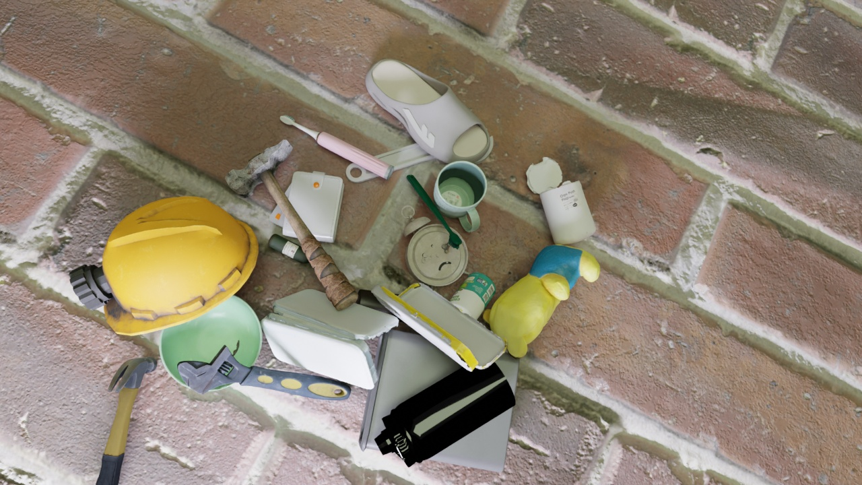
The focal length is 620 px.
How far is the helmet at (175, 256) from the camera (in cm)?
92.4
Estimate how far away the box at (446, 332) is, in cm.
92.6
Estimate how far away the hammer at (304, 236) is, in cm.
99.4
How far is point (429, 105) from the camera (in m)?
1.05
